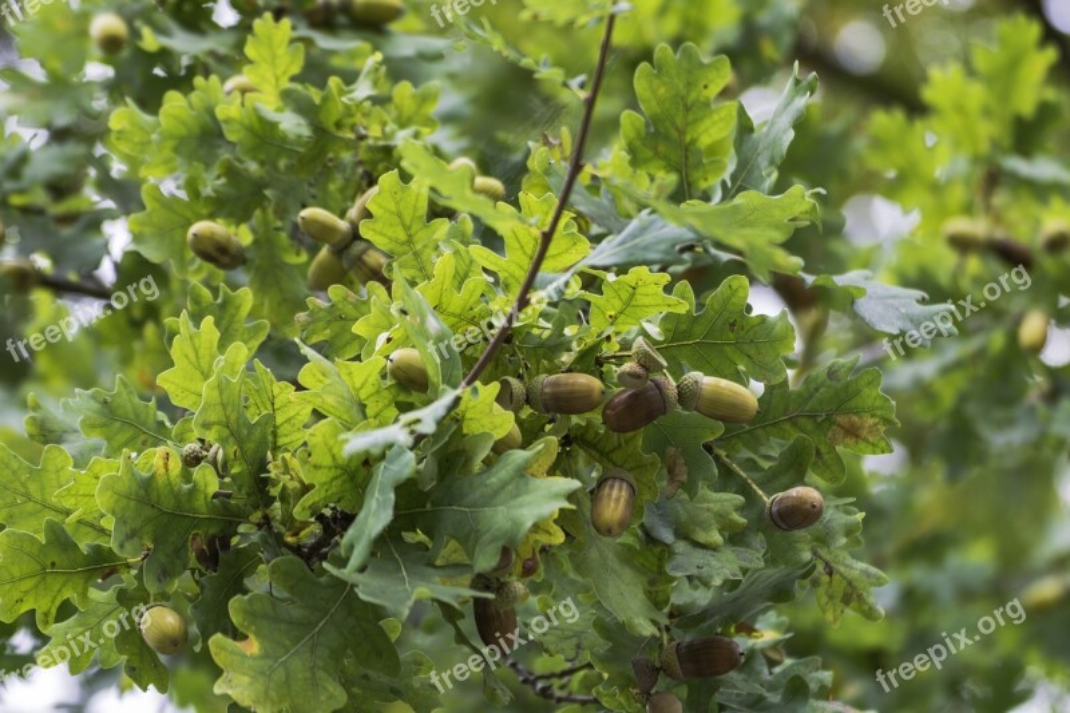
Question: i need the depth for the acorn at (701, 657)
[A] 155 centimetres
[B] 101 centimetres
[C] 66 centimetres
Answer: C

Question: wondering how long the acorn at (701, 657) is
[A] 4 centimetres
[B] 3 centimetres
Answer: B

